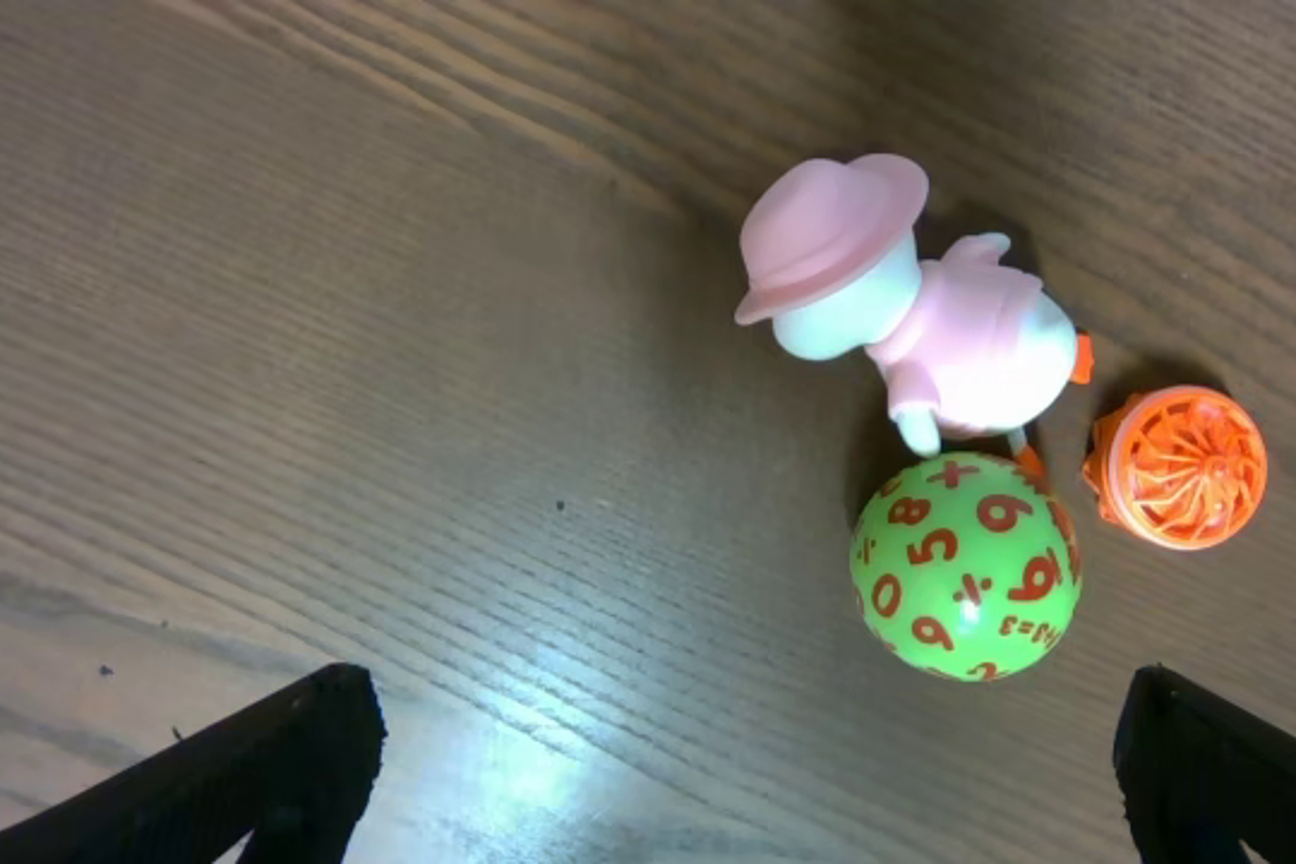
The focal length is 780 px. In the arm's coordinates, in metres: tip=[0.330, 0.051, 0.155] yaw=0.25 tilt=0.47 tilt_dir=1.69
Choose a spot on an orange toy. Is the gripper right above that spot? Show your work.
Orange toy: at (1174, 469)
Going straight down, the gripper lands at: (696, 538)
Gap right in the image: about 0.149 m
Gap up in the image: about 0.026 m
Image right, in the arm's axes = (cos(yaw), sin(yaw)) = (cos(0.25), sin(0.25)) = (0.969, 0.247)
Image up, in the arm's axes = (-sin(yaw), cos(yaw)) = (-0.247, 0.969)
Move = gap right * image right + gap up * image up = 0.149 * (0.969, 0.247) + 0.026 * (-0.247, 0.969) = (0.138, 0.062) m
Goal = tip + move = (0.330, 0.051) + (0.138, 0.062) = (0.468, 0.113) m
Distance to move = sqrt(0.138^2 + 0.062^2) = 0.151 m
Lined up (within 0.02 m)? 0.151 >= 0.02, so no
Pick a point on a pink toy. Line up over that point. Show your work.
Pink toy: at (978, 349)
Going straight down, the gripper lands at: (696, 538)
Gap right in the image: about 0.078 m
Gap up in the image: about 0.060 m
Image right, in the arm's axes = (cos(yaw), sin(yaw)) = (cos(0.25), sin(0.25)) = (0.969, 0.247)
Image up, in the arm's axes = (-sin(yaw), cos(yaw)) = (-0.247, 0.969)
Move = gap right * image right + gap up * image up = 0.078 * (0.969, 0.247) + 0.060 * (-0.247, 0.969) = (0.061, 0.077) m
Goal = tip + move = (0.330, 0.051) + (0.061, 0.077) = (0.391, 0.128) m
Distance to move = sqrt(0.061^2 + 0.077^2) = 0.098 m
Already lined up (within 0.02 m)? 0.098 >= 0.02, so no
